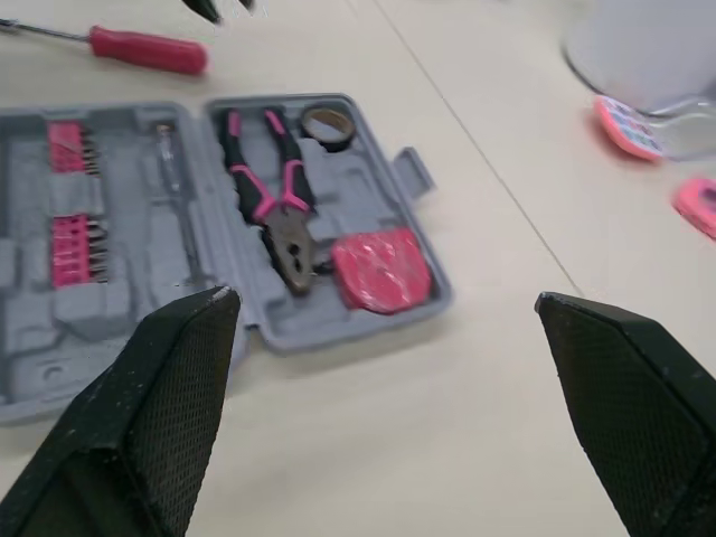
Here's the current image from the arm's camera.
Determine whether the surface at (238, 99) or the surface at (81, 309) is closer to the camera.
the surface at (81, 309)
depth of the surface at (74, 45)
about 13.4 inches
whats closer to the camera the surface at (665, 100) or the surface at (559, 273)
the surface at (559, 273)
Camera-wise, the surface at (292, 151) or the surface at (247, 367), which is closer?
the surface at (247, 367)
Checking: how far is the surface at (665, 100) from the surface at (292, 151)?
about 17.0 inches
